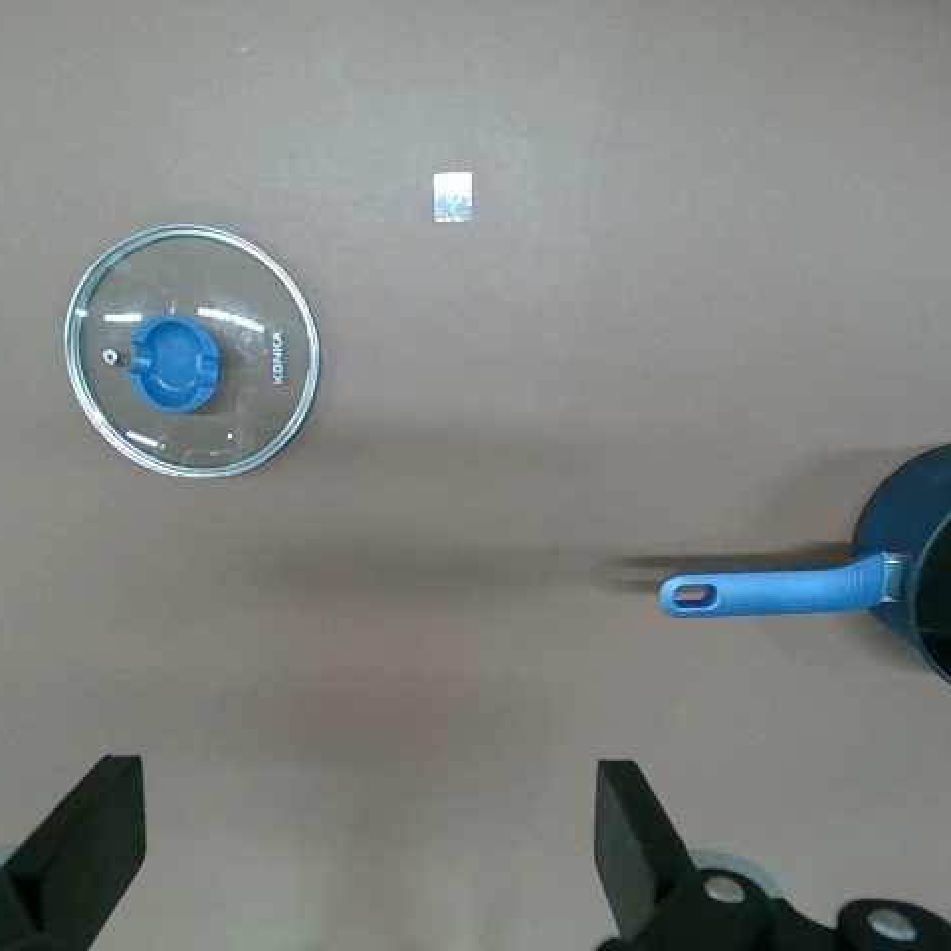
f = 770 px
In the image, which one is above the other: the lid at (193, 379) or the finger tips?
the lid at (193, 379)
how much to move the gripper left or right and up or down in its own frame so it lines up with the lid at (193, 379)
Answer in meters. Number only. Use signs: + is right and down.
-0.136, -0.100
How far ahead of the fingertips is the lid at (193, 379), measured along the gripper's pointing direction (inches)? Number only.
13.2
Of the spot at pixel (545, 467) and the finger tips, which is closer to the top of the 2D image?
the spot at pixel (545, 467)
